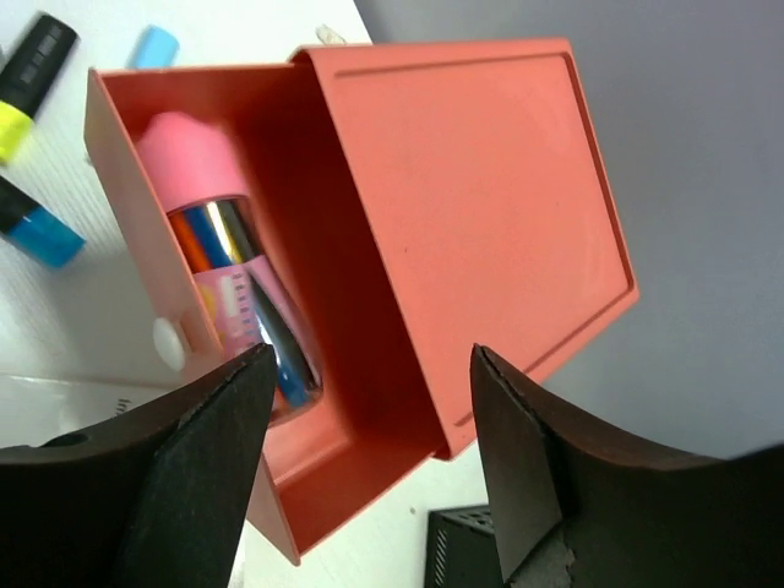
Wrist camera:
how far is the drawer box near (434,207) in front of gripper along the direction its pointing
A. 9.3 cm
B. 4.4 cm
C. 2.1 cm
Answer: A
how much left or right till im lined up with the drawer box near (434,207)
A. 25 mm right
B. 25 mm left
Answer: A
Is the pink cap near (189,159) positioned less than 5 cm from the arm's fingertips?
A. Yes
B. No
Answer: B
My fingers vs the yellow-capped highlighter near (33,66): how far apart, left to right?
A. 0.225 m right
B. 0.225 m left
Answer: B
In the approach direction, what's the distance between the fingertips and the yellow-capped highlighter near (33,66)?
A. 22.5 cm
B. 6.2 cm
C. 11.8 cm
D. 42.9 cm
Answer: A
